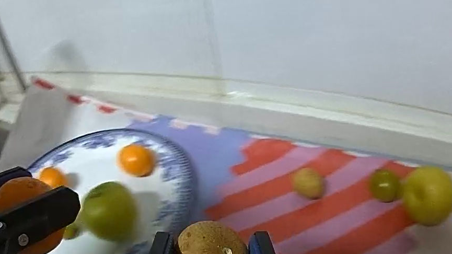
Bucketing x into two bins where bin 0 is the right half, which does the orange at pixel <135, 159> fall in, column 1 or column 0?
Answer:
column 1
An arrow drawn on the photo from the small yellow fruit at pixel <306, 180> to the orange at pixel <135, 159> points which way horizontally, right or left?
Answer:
left
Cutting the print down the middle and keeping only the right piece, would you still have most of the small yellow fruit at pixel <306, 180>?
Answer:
yes
